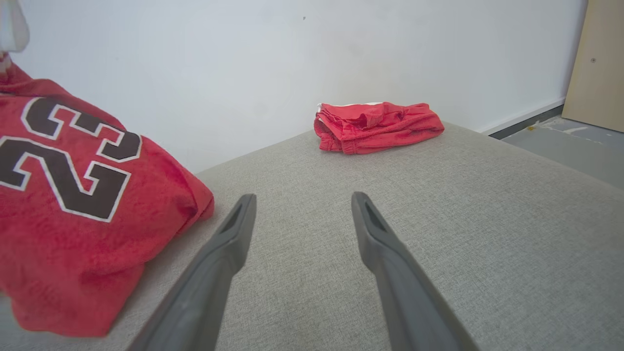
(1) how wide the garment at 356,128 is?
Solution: 61 mm
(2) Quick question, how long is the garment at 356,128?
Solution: 189 mm
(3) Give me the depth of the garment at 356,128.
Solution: 321 mm
